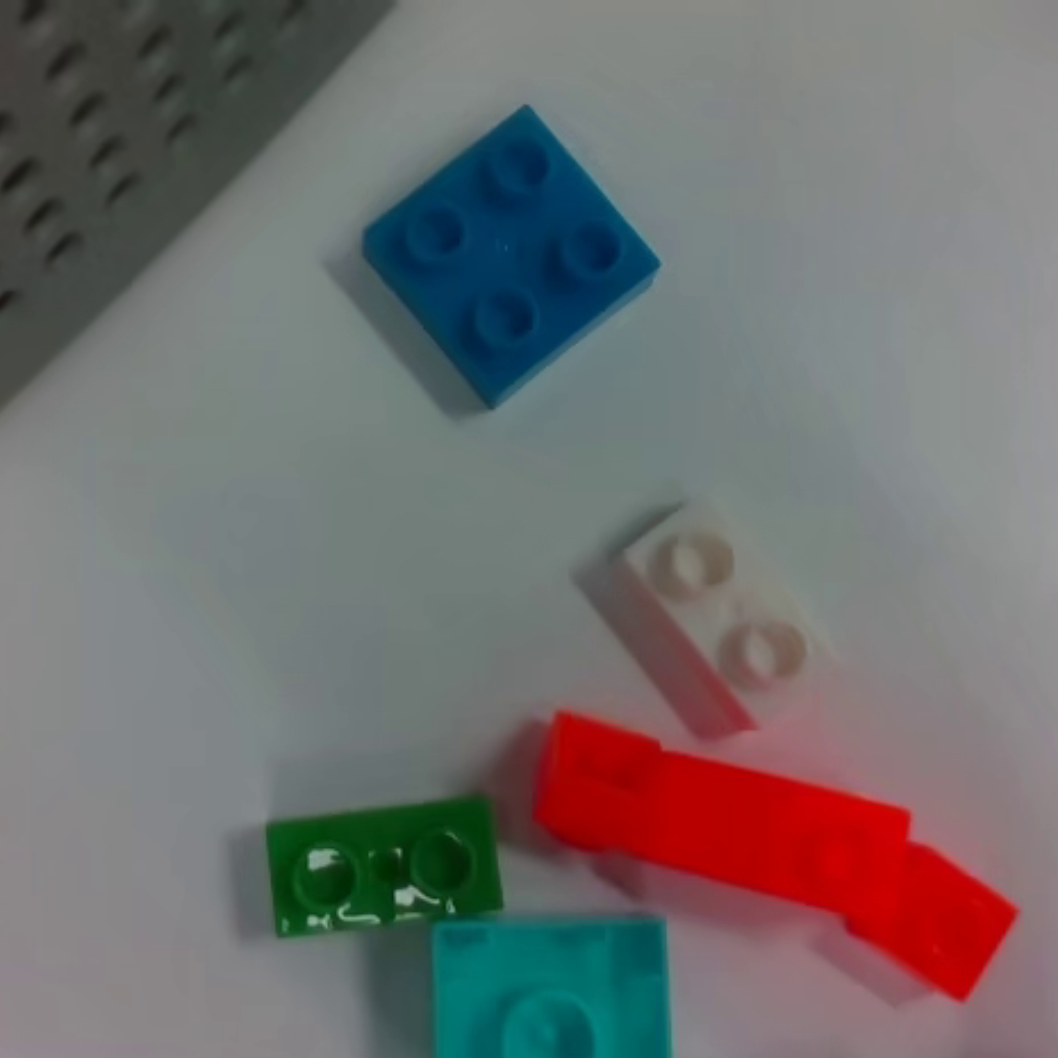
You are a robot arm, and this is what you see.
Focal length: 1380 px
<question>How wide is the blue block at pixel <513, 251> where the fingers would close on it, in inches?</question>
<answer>About 1.3 in across.</answer>
